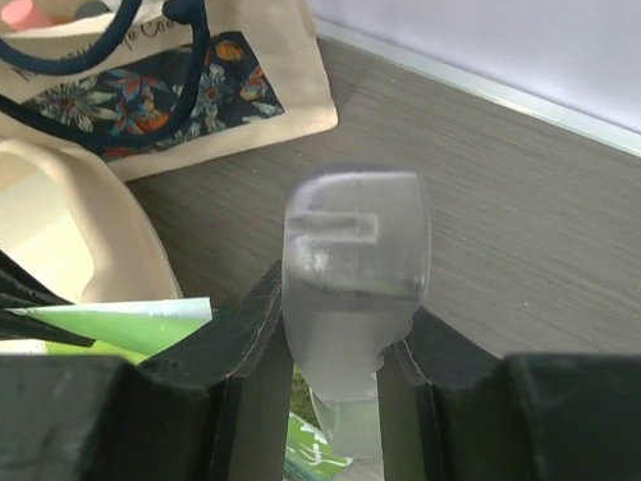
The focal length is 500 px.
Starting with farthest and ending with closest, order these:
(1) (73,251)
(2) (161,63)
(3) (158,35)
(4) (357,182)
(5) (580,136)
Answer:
(1) (73,251) > (5) (580,136) > (2) (161,63) > (3) (158,35) > (4) (357,182)

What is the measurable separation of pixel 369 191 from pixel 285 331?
0.149ft

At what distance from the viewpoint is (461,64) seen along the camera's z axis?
57.6 centimetres

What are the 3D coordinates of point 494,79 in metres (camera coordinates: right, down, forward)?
(0.201, -0.186, 0.561)

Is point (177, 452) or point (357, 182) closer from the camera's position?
point (177, 452)

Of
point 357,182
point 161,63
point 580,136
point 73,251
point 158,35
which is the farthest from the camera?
point 73,251

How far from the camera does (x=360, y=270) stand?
0.250 ft

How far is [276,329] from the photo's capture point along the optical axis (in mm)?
99

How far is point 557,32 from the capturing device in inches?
18.11

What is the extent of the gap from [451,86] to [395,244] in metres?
0.54

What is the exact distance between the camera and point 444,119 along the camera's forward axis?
1.804 ft

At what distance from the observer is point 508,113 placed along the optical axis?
1.761 feet

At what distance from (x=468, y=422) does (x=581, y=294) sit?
47.7cm

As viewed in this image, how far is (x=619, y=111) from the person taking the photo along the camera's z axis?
504mm

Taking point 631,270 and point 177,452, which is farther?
point 631,270

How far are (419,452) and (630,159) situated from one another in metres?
0.54

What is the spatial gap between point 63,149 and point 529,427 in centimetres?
60.9

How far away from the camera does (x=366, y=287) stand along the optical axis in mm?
78

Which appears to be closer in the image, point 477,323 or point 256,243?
point 477,323

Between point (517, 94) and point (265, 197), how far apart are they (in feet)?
1.01

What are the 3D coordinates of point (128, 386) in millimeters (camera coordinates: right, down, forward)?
(-15, 12, 41)

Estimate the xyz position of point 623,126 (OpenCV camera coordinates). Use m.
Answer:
(0.325, -0.123, 0.513)

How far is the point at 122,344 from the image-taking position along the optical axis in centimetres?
23.1
